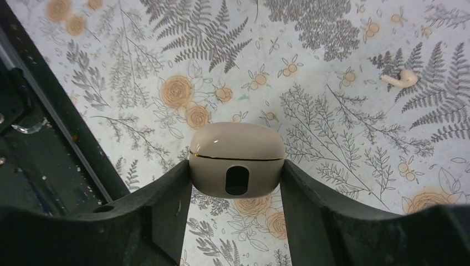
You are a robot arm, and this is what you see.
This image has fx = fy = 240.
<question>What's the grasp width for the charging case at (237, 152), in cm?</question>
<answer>Roughly 5.1 cm.</answer>
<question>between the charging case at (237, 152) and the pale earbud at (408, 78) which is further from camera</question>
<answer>The pale earbud.</answer>
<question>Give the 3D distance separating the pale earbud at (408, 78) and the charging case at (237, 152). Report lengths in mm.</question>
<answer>Roughly 209 mm.</answer>
